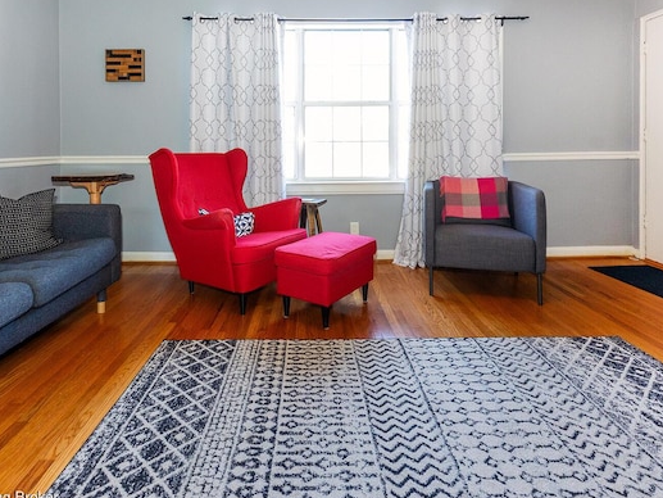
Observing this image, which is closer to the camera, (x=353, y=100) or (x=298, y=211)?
(x=298, y=211)

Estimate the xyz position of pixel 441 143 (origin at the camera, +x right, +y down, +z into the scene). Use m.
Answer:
(0.99, -0.95, 4.65)

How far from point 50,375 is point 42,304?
1.09 feet

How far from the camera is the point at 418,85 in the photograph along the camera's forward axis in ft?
15.0

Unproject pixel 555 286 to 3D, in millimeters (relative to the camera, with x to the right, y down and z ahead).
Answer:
(1673, 282, 3885)

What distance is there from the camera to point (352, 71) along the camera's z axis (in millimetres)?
4792

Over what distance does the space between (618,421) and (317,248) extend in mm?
1762

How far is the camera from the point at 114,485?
152cm

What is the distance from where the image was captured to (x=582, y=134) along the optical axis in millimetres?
4802

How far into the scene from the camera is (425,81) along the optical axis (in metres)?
4.58

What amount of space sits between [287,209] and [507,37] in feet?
8.75

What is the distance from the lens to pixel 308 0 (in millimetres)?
4611

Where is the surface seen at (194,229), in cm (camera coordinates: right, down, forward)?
(-89, -13, 335)

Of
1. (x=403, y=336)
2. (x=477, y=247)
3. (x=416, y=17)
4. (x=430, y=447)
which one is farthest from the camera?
(x=416, y=17)

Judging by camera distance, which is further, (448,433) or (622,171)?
(622,171)

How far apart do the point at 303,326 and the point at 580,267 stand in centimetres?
276

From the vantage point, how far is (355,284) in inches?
128

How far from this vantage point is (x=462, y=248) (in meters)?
3.61

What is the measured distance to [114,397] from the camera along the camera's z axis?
2.10m

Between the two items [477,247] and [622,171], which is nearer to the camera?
[477,247]

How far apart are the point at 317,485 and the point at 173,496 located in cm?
41

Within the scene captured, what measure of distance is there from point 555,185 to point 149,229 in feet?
12.5

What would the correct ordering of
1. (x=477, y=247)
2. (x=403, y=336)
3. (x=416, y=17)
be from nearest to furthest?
(x=403, y=336)
(x=477, y=247)
(x=416, y=17)
